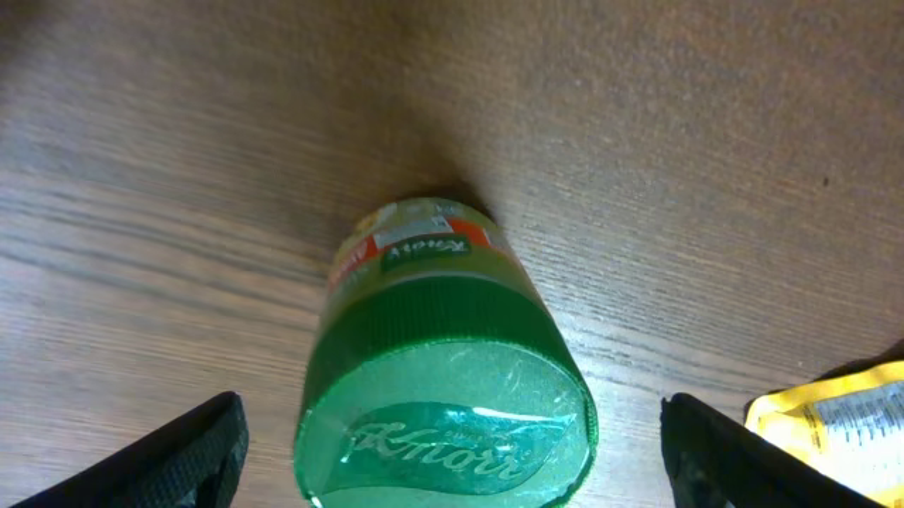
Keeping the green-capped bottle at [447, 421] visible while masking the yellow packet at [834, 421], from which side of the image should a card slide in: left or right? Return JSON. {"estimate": "right"}
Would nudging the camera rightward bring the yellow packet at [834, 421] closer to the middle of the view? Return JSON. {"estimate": "yes"}
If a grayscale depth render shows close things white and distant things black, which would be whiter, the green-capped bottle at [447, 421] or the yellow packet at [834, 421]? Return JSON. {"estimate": "the green-capped bottle"}
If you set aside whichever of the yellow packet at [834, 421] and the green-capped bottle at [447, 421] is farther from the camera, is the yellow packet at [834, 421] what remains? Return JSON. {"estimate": "no"}
